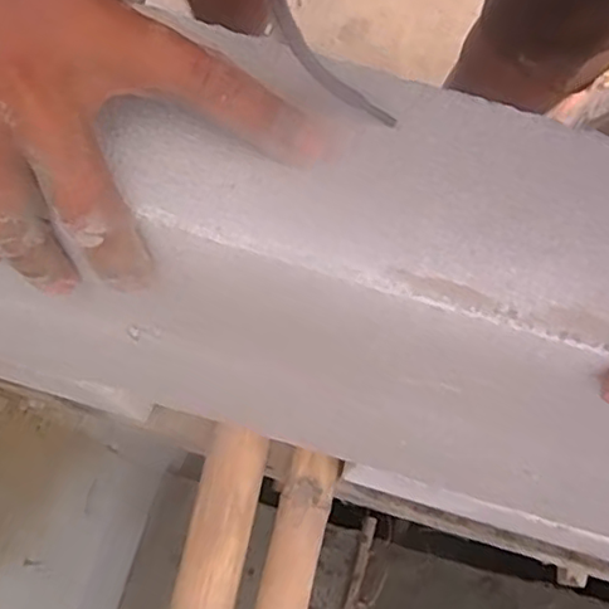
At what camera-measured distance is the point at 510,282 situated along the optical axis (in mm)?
261

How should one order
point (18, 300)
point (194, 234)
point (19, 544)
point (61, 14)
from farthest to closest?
point (19, 544)
point (18, 300)
point (194, 234)
point (61, 14)

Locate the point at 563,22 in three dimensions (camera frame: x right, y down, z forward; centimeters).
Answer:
(21.1, -23.1, 61.2)

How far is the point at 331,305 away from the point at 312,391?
0.284ft

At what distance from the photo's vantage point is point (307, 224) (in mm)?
258

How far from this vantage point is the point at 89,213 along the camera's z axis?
23.4cm

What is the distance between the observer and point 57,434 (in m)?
1.703

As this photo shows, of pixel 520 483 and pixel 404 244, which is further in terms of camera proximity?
pixel 520 483

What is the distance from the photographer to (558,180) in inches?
11.22

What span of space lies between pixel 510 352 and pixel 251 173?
0.379 ft

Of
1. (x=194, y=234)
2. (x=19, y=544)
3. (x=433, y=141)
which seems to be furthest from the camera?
(x=19, y=544)

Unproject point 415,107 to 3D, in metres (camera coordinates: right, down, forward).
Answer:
(0.044, -0.077, 0.292)

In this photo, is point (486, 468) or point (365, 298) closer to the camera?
point (365, 298)

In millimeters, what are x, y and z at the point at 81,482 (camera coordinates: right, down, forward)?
(-603, 480, 1967)

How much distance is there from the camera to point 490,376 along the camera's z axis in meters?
0.300

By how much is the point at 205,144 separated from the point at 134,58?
0.046m

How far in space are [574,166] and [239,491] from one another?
671 millimetres

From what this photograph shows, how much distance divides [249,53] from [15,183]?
11.0 centimetres

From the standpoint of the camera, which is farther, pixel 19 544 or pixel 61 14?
pixel 19 544

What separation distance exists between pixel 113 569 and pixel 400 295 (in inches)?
107.93

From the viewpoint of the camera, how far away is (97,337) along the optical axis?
14.43 inches

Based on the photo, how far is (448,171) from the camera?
281mm
